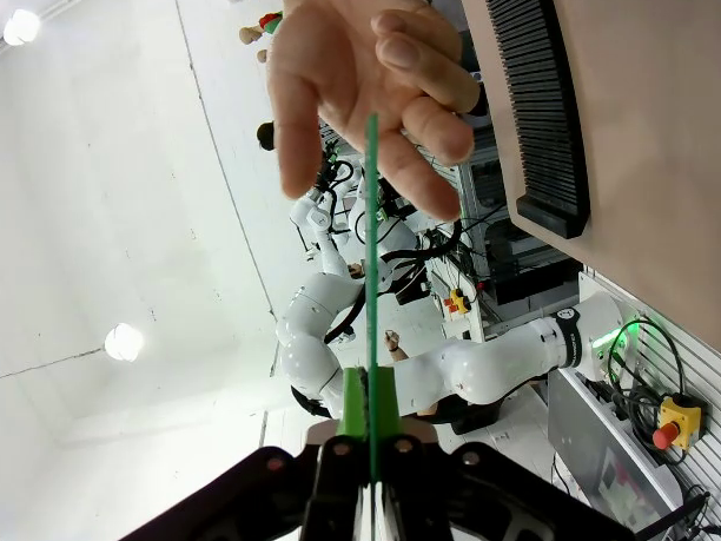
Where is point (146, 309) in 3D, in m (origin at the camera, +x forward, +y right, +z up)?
(5.404, -2.986, -0.537)

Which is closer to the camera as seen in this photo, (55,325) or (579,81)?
(579,81)

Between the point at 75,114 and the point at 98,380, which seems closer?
the point at 75,114

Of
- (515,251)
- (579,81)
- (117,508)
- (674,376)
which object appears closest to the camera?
(579,81)

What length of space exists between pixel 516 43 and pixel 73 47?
5.720 metres

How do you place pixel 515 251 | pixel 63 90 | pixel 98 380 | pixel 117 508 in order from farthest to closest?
1. pixel 98 380
2. pixel 63 90
3. pixel 117 508
4. pixel 515 251

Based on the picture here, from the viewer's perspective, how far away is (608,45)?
40.6cm

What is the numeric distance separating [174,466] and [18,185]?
4.247 meters

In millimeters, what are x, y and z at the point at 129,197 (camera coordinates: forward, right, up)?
(4850, -2972, 948)

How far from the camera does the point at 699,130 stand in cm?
31.3

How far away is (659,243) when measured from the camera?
0.436 m

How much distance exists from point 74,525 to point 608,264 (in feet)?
14.943

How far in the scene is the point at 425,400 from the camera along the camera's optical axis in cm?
80.9

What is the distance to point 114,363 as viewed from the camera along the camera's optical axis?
5814 millimetres

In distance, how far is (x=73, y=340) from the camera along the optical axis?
17.072 feet

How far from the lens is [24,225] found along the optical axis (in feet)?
14.817

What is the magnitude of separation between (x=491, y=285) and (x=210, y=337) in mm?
4620

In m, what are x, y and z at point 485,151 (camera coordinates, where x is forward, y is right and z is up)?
(1.787, 0.559, 0.530)

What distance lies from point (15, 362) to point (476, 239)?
5.512m

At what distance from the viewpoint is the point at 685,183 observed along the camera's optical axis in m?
0.361

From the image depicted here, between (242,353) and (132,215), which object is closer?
(132,215)

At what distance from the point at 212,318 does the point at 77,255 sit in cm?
215.1

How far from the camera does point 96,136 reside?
4.464 meters
